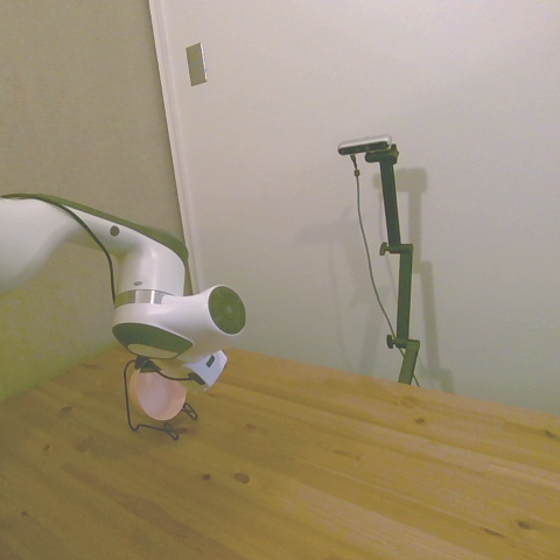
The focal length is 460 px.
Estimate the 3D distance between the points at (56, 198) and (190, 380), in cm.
39.1
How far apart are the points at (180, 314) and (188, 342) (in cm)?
4.6
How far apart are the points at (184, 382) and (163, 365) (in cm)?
4.7
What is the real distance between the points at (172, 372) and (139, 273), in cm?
25.1
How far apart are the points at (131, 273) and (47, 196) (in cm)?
14.8
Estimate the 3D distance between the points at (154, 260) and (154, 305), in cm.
6.5
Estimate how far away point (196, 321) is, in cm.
60.0
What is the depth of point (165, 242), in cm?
64.2
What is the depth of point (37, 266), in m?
0.492
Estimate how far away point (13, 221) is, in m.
0.466
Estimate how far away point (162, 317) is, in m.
0.594
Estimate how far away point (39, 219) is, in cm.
49.7
